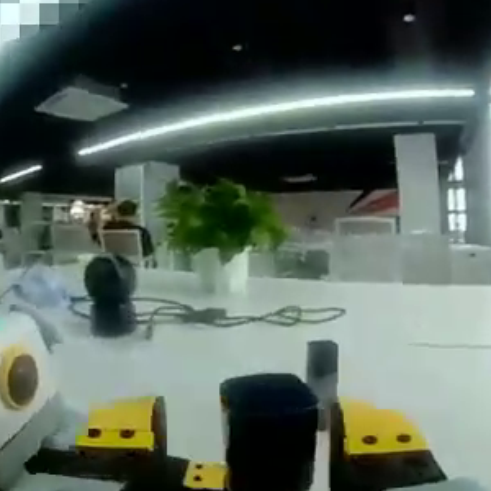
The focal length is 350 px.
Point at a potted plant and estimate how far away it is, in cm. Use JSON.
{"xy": [218, 221], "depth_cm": 89.5}
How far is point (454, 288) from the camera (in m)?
0.98
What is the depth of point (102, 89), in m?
3.42
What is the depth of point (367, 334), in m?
0.57
